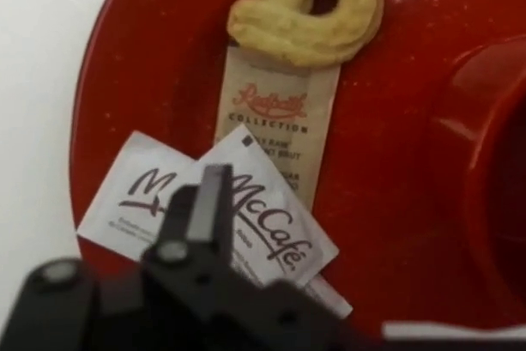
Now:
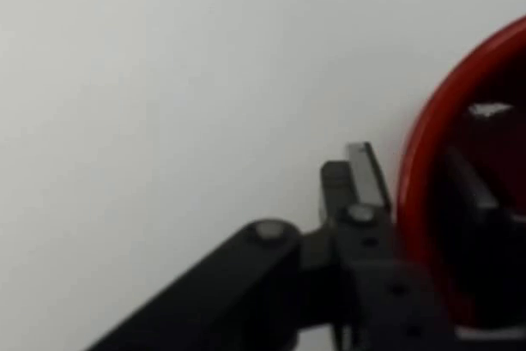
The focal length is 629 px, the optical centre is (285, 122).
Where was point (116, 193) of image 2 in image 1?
out of view
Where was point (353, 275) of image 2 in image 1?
on the gripper
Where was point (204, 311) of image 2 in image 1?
on the gripper
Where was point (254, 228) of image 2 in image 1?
on the gripper
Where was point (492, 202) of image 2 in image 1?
on the gripper
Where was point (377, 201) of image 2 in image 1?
on the gripper
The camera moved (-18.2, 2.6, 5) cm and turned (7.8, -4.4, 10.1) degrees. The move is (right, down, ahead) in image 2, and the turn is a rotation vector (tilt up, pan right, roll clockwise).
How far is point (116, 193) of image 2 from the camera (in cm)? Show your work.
Same point in image 1: out of view, so can't triangulate
Depth by eye ≈ 22.1 cm
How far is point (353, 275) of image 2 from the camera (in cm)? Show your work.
Same point in image 1: it moves with the camera, so can't triangulate
Depth by eye ≈ 10.5 cm
